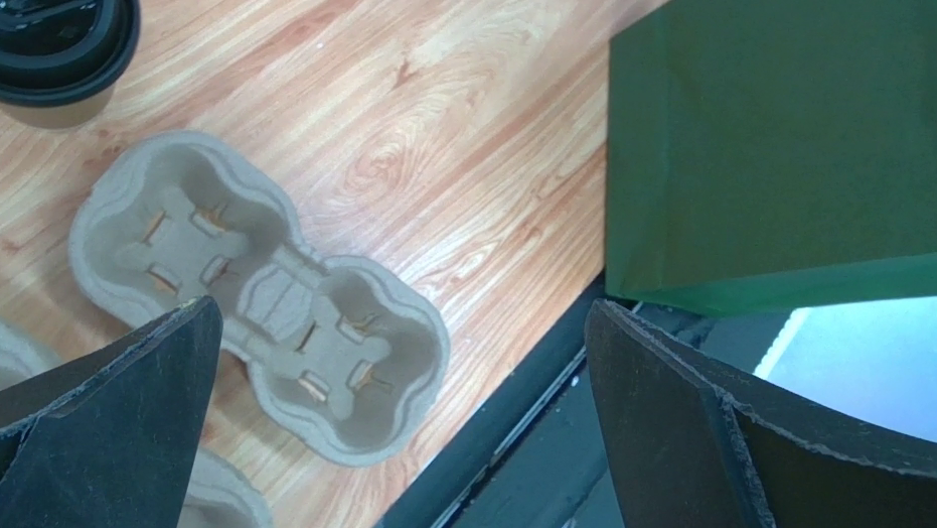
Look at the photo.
Query: Along the direction of approach, how far does the pulp carriers @ <397, 442> lie ahead of the tips? Reply in plain English.
Result: 64mm forward.
Query: What's the horizontal offset of the pulp carriers @ <397, 442> from the tool tip in this view? Reply in plain English.
Result: I'd say 5mm to the left.
